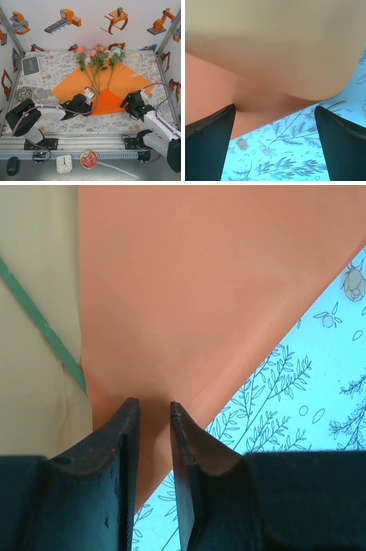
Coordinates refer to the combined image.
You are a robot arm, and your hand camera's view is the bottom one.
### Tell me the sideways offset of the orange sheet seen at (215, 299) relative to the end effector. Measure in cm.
right by 3.2 centimetres

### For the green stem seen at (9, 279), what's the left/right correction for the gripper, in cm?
left by 6.7 centimetres

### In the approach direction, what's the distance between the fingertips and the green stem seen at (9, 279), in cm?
3.7 centimetres

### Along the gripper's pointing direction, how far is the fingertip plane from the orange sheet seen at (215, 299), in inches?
1.8 inches

